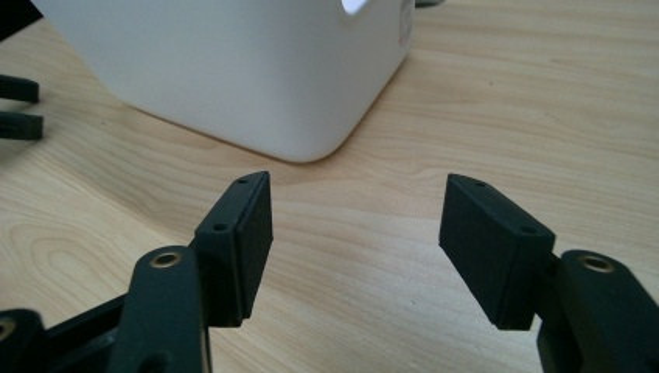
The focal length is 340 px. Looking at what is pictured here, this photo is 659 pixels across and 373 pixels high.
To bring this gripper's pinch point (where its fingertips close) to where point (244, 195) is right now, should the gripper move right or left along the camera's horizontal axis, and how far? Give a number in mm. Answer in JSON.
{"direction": "left", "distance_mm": 31}

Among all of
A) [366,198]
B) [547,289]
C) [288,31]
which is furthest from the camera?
[366,198]

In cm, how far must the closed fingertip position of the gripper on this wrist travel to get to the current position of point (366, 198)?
9.6

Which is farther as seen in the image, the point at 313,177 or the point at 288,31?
the point at 313,177

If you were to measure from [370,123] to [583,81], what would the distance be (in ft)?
0.50

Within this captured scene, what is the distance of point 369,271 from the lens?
0.587ft

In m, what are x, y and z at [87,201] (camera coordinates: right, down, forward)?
(-0.180, 0.011, 0.250)

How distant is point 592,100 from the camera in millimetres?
226

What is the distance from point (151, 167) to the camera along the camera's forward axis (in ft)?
0.85

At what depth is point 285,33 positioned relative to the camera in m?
0.15

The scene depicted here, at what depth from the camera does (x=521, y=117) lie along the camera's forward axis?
227 millimetres

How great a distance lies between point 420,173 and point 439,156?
0.02m

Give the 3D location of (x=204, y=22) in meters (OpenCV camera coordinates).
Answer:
(-0.058, -0.076, 0.157)

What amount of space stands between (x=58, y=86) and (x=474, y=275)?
459 millimetres

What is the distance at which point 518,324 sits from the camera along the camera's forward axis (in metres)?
0.08

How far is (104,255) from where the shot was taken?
8.50 inches

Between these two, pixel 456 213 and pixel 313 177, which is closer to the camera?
pixel 456 213

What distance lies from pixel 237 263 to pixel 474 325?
0.13 m

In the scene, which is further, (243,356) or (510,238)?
(243,356)

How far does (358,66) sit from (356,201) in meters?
0.08

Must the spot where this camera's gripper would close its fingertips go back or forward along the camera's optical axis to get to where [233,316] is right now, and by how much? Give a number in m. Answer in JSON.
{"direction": "back", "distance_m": 0.036}

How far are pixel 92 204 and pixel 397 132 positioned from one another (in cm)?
22.8

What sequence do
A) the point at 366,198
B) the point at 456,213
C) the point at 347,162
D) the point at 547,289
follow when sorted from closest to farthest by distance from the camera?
1. the point at 547,289
2. the point at 456,213
3. the point at 366,198
4. the point at 347,162

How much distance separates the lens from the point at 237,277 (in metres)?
0.07

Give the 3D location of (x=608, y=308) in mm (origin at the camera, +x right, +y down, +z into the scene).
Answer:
(47, 20, 56)

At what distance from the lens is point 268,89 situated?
17.8 centimetres

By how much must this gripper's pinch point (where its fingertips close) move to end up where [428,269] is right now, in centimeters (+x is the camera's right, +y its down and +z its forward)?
(4.2, 3.6, 6.1)
